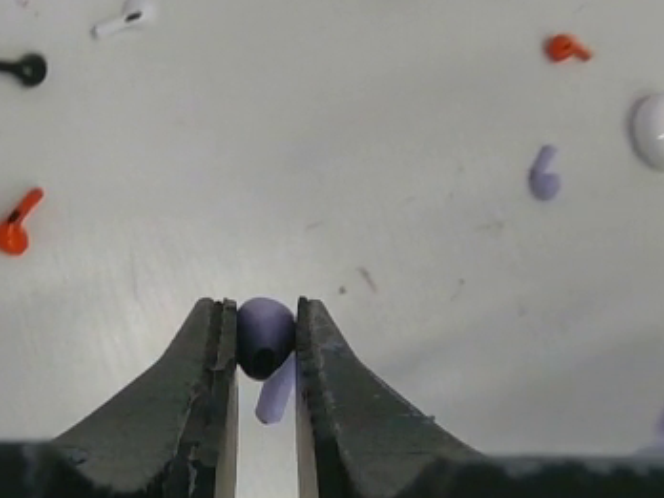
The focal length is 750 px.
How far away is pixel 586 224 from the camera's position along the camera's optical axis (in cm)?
46.0

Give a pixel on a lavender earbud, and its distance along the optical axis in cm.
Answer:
(266, 331), 13.6 cm

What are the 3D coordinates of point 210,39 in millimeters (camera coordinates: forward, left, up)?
(371, 62, 106)

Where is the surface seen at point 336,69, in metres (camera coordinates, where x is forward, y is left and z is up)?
(0.399, -0.002, 0.096)

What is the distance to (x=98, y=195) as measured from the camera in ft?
1.118

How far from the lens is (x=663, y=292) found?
0.480 meters

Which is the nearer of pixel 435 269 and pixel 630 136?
pixel 435 269

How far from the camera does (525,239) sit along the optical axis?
0.440 m

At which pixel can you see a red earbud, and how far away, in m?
[10,224], 0.313 m

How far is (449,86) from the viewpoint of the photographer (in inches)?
16.86

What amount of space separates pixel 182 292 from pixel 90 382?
59mm

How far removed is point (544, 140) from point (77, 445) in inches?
16.38

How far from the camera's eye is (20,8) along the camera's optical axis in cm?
33.3

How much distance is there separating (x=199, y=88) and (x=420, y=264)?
150mm

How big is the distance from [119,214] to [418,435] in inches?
11.25

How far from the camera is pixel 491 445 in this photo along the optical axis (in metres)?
0.418

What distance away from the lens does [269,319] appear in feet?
0.453

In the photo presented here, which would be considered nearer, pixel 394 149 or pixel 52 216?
pixel 52 216

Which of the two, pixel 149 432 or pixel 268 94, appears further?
pixel 268 94
